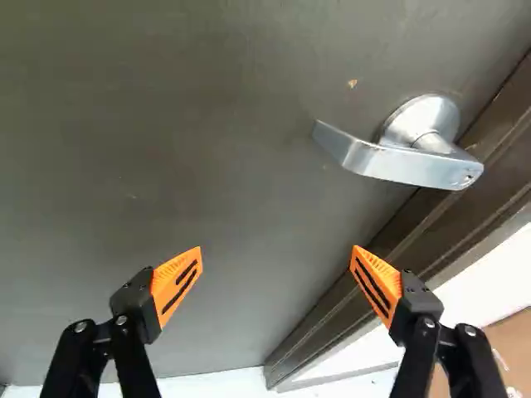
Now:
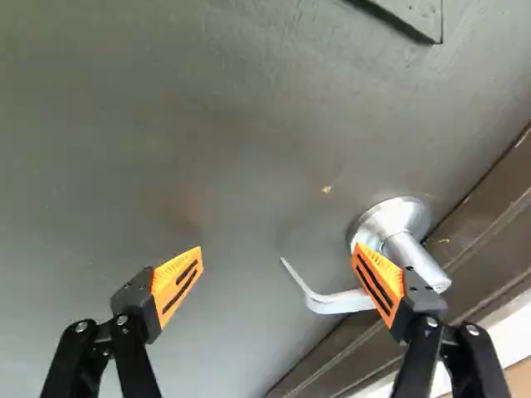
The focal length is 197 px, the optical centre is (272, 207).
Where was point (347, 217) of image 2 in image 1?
[372, 122]
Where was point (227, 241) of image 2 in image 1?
[253, 154]
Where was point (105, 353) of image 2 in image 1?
on the gripper
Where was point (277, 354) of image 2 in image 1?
[300, 292]
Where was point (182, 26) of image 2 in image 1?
out of view
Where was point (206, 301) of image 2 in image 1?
[233, 228]
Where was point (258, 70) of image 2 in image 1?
out of view
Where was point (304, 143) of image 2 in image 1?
[330, 21]
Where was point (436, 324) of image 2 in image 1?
on the gripper
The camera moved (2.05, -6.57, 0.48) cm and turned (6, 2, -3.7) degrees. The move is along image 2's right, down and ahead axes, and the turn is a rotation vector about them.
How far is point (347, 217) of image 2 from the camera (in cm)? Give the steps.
Same point in image 1: (372, 122)
Lens distortion: small
Without the rotation = (372, 122) rotated by (-6, -2, 3.7) degrees = (364, 153)
Shift in y = 153 - 217 = -64 px
Pixels from centre = 153 - 207 = -54 px
Depth = (focal length * move down - pixels from centre * move ahead) / shift = (197 * (-6.57) - (-54) * 0.48) / (-64) = (-1294.29 - (-25.92)) / (-64) = -1268.37 / (-64) = 19.8 cm
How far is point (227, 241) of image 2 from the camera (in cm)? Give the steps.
Same point in image 1: (253, 154)
Lens distortion: small
Without the rotation = (253, 154) rotated by (-6, -2, 3.7) degrees = (249, 174)
Shift in y = 174 - 241 = -67 px
Pixels from centre = 174 - 207 = -33 px
Depth = (focal length * move down - pixels from centre * move ahead) / shift = (197 * (-6.57) - (-33) * 0.48) / (-67) = (-1294.29 - (-15.84)) / (-67) = -1278.45 / (-67) = 19.1 cm
